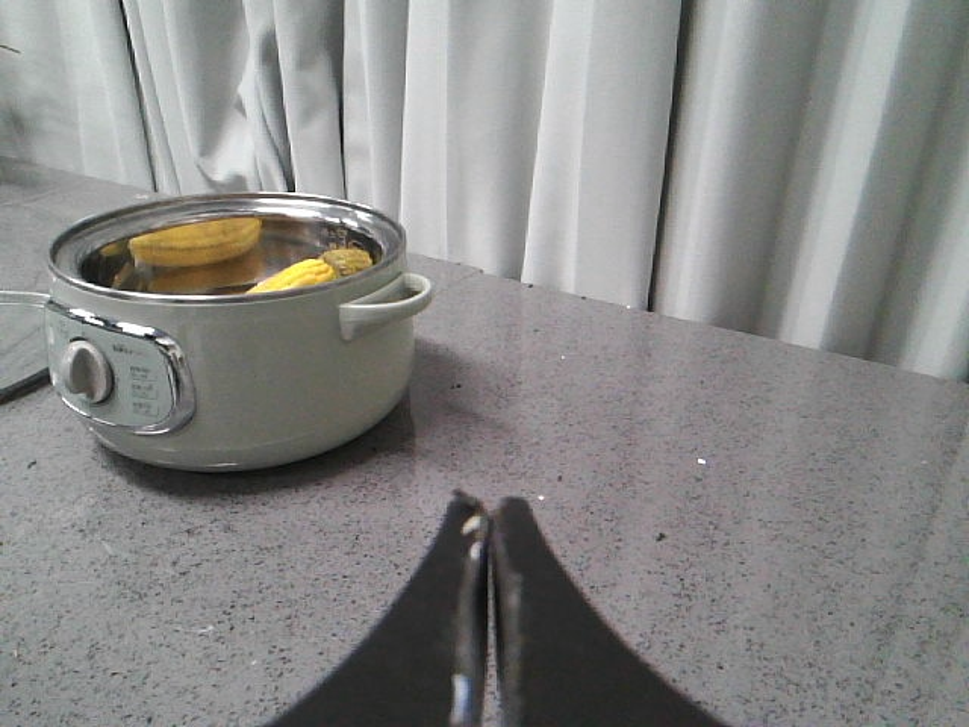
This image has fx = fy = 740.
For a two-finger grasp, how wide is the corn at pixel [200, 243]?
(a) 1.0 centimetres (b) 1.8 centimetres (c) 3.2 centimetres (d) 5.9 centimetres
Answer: (c)
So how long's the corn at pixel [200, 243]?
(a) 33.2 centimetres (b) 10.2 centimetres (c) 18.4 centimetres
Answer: (b)
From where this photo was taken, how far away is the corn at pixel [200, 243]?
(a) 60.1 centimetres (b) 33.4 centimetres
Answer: (a)
